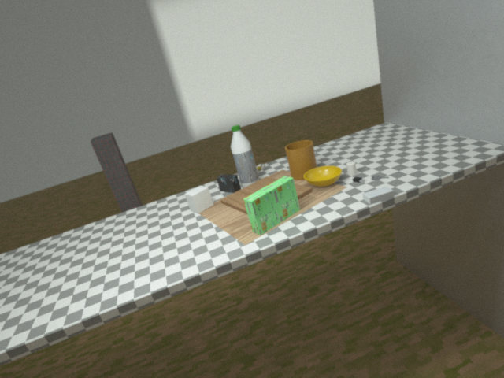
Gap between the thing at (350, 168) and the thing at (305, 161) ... 10 cm
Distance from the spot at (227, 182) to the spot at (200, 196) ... 12 cm
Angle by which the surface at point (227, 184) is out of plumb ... 0°
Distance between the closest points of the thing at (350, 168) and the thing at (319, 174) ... 2 cm
